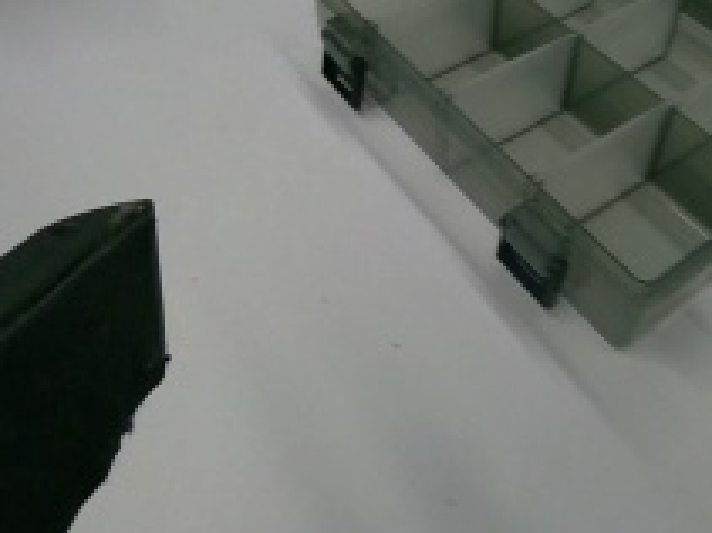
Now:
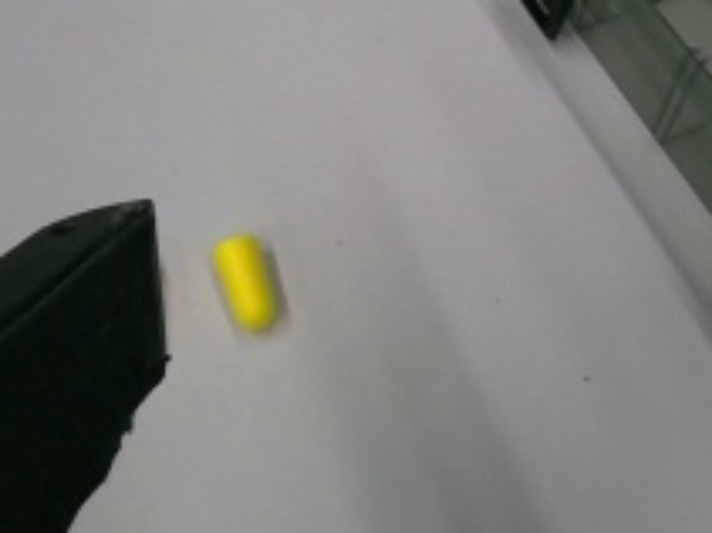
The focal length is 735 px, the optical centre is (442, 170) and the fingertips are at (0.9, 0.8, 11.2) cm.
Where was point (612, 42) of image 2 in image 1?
[402, 105]
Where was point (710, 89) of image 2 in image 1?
[458, 118]
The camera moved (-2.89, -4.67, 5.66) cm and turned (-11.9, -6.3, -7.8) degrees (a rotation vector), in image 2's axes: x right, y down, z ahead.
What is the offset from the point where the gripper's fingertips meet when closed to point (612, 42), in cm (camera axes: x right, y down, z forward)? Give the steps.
In image 1: (402, 105)
Lens distortion: small
With the camera's turn undone = (402, 105) rotated by (11.9, 6.3, 7.8) degrees = (503, -53)
Shift in x = 503 - 612 = -109 px
Pixels from centre = 503 - 442 = 61 px
Depth = (focal length · move right - pixels from centre · move ahead) / shift = (735 · (-2.89) - 61 · 5.66) / (-109) = (-2124.15 - 345.26) / (-109) = -2469.41 / (-109) = 22.7 cm
Right of the camera = (x - centre x) · depth / focal length = (612 - 442) · 22.7 / 735 = 5.3 cm
Down from the camera = (y - centre y) · depth / focal length = (42 - 170) · 22.7 / 735 = -4.0 cm
From the fingertips = (right, down, depth) - fingertips = (5.3, -4.0, 22.7) - (0.9, 0.8, 11.2) = (4.4, -4.8, 11.5) cm
Between the fingers? no
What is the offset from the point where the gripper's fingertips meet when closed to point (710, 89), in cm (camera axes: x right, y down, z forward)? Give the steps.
In image 1: (458, 118)
Lens distortion: small
With the camera's turn undone = (458, 118) rotated by (11.9, 6.3, 7.8) degrees = (560, -32)
Shift in x = 560 - 710 = -150 px
Pixels from centre = 560 - 442 = 118 px
Depth = (focal length · move right - pixels from centre · move ahead) / shift = (735 · (-2.89) - 118 · 5.66) / (-150) = (-2124.15 - 667.88) / (-150) = -2792.03 / (-150) = 18.6 cm
Right of the camera = (x - centre x) · depth / focal length = (710 - 442) · 18.6 / 735 = 6.8 cm
Down from the camera = (y - centre y) · depth / focal length = (89 - 170) · 18.6 / 735 = -2.0 cm
From the fingertips = (right, down, depth) - fingertips = (6.8, -2.0, 18.6) - (0.9, 0.8, 11.2) = (5.9, -2.8, 7.4) cm
Between the fingers? no
